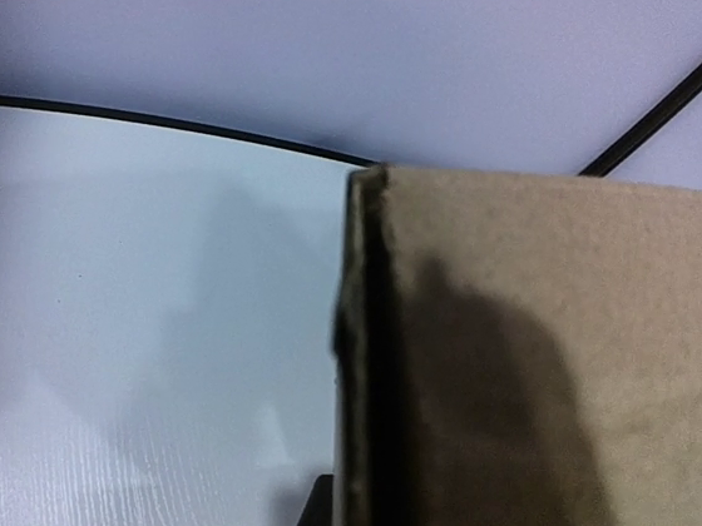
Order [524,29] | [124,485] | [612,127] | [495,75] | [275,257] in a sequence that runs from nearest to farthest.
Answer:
[124,485]
[275,257]
[524,29]
[495,75]
[612,127]

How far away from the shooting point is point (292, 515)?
10.62 inches

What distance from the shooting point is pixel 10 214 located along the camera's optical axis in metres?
0.267

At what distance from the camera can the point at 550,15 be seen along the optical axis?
0.441m

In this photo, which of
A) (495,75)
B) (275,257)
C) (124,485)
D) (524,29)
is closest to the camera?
(124,485)

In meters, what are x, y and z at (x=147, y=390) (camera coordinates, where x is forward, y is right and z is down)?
(0.266, -0.140, 0.089)

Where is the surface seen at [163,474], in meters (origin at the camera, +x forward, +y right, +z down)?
(0.240, -0.121, 0.139)

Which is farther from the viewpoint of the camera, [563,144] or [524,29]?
[563,144]

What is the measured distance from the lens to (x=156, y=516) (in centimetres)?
22.1

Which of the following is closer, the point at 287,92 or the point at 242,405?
the point at 242,405

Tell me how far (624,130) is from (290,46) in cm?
66.8

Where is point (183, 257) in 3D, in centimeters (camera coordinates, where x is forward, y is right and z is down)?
(34.0, -13.9, -0.5)

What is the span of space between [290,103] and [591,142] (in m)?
0.570

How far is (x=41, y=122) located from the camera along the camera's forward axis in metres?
0.326

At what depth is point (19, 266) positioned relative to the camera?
254 mm

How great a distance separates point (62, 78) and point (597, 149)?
0.871m

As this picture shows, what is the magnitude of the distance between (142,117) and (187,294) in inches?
9.07

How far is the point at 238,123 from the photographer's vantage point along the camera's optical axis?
480mm

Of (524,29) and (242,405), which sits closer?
(242,405)

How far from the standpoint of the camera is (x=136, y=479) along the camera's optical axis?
22.8 cm

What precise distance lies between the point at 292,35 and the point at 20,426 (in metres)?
0.419

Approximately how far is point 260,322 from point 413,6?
357 mm

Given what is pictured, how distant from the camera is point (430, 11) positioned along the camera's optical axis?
412mm
